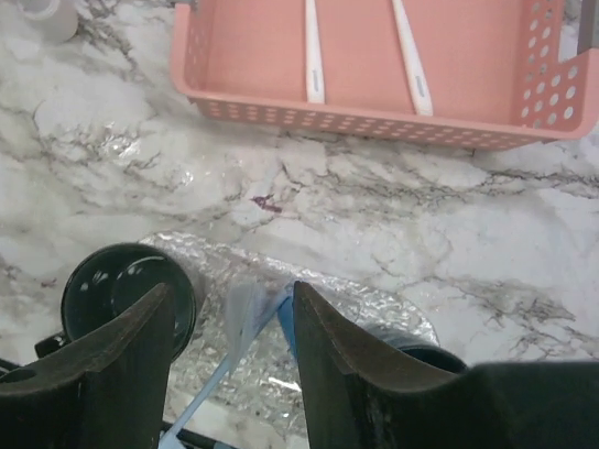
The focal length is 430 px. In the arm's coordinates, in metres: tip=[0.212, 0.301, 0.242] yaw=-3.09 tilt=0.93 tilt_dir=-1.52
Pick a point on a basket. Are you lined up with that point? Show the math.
Basket: pixel (487, 25)
Spot straight below the gripper: (248, 276)
Error right in the picture ≈ 0.213 m
Error up in the picture ≈ 0.216 m
Picture right, in the arm's axes = (cos(yaw), sin(yaw)) = (cos(-3.09), sin(-3.09)) = (-0.999, -0.052)
Picture up, in the arm's axes = (-sin(yaw), cos(yaw)) = (0.052, -0.999)
Move = error right · picture right + error up · picture up = 0.213 · (-0.999, -0.052) + 0.216 · (0.052, -0.999) = (-0.202, -0.227) m
New position = tip + move = (0.212, 0.301) + (-0.202, -0.227) = (0.010, 0.074) m
Length of the move = √((-0.202)² + (-0.227)²) = 0.304 m
Lined up (within 0.02 m)? 0.304 ≥ 0.02, so no
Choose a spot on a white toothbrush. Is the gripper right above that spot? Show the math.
White toothbrush: pixel (418, 90)
Spot straight below the gripper: (248, 276)
Error right in the picture ≈ 0.149 m
Error up in the picture ≈ 0.157 m
Picture right, in the arm's axes = (cos(yaw), sin(yaw)) = (cos(-3.09), sin(-3.09)) = (-0.999, -0.052)
Picture up, in the arm's axes = (-sin(yaw), cos(yaw)) = (0.052, -0.999)
Move = error right · picture right + error up · picture up = 0.149 · (-0.999, -0.052) + 0.157 · (0.052, -0.999) = (-0.141, -0.165) m
New position = tip + move = (0.212, 0.301) + (-0.141, -0.165) = (0.071, 0.136) m
Length of the move = √((-0.141)² + (-0.165)²) = 0.217 m
Lined up (within 0.02 m)? 0.217 ≥ 0.02, so no
